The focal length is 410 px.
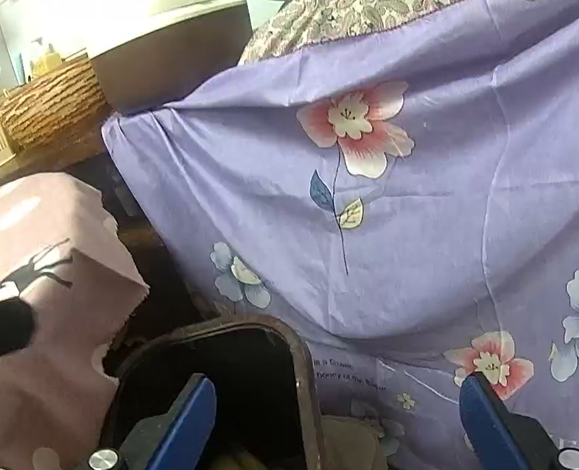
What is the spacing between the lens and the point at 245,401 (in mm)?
455

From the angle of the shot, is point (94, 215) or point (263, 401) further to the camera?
point (263, 401)

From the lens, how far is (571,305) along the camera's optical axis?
13.56 inches

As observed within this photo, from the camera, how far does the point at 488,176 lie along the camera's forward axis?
1.162 feet

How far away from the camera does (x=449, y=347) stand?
1.630 feet

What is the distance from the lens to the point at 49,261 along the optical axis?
27.6 centimetres

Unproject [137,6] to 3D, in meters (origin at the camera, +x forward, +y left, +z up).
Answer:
(0.514, 0.239, 0.350)

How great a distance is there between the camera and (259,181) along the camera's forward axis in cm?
56.4

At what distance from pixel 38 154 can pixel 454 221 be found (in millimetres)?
747

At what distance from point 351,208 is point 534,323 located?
26.7cm

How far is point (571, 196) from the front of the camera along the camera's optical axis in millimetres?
273

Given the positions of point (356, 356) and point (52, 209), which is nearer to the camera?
point (52, 209)

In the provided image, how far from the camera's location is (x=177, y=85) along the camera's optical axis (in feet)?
1.88

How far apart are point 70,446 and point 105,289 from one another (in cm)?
13.7

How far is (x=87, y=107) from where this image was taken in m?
0.69

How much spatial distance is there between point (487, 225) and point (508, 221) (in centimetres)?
2.5

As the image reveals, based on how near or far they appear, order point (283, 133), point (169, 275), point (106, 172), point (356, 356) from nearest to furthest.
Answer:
point (283, 133) → point (356, 356) → point (106, 172) → point (169, 275)

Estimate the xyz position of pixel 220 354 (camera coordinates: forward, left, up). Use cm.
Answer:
(41.1, 7.5, -12.5)

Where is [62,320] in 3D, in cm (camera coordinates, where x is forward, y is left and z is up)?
(26.0, 16.9, -5.8)

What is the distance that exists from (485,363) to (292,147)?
40.0 centimetres

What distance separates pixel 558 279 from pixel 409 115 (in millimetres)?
228

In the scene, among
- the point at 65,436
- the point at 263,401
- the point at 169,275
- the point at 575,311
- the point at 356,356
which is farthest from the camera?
the point at 169,275

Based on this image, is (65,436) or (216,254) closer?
(65,436)
